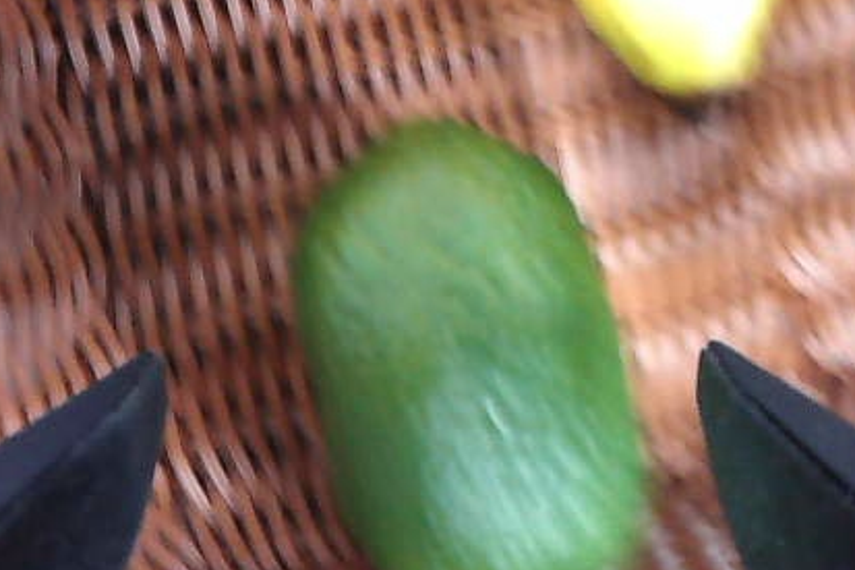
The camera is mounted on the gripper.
[request] For alignment with the basket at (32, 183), how should the TCP move sideways and vertically in the tool frame in millimeters? Roughly is fine. Don't use digits.
[reply] seventy-five millimetres to the left, four millimetres up
[request] Tell me the distance from the camera to the basket. Give it in millimeters. Roughly is fine. Don't use digits.
[reply] one hundred seventy-three millimetres
[request] Robot self-check: advance 30 millimetres in gripper direction; still short of the avocado? Yes or no?
[reply] no
